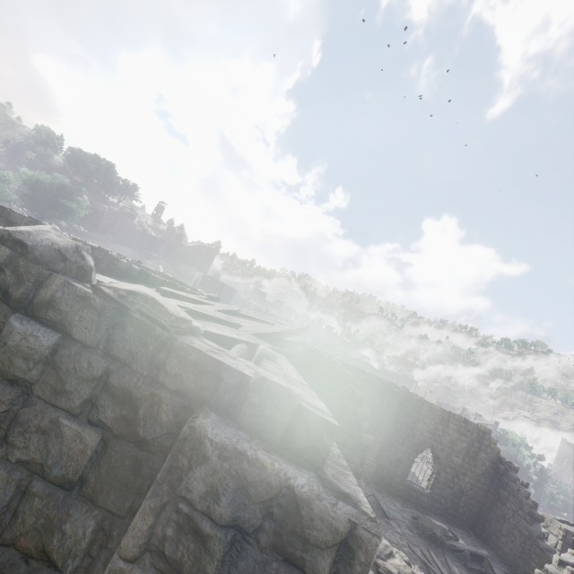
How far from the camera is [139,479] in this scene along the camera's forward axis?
74.4 inches

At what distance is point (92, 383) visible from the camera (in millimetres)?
1931

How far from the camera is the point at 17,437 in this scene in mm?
1857

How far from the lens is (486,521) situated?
66.2 feet

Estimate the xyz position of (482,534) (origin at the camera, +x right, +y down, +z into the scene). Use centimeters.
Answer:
(1365, 1727, 1998)

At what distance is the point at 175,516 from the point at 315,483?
795 millimetres

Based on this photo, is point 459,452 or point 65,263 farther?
point 459,452

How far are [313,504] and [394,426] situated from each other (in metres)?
22.7

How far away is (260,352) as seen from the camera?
3756 mm

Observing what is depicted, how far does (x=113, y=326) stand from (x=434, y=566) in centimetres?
1924

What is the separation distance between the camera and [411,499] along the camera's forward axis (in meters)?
20.4

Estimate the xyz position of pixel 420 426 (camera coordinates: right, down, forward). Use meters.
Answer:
(9.77, 10.23, 21.05)

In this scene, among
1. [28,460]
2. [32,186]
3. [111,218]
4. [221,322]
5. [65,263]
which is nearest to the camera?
[28,460]

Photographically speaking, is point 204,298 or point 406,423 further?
point 406,423

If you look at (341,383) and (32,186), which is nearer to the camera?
(341,383)

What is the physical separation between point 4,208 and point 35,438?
10.6 metres

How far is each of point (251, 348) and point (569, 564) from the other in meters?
16.3

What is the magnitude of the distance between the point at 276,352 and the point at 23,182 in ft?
219

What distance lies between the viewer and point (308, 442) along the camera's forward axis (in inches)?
78.4

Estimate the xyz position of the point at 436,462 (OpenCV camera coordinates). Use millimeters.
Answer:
(10862, 12753, 20875)

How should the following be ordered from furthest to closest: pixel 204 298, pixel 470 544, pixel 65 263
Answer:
pixel 470 544
pixel 204 298
pixel 65 263

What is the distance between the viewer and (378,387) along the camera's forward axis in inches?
834

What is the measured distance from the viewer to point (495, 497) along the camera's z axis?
66.9ft
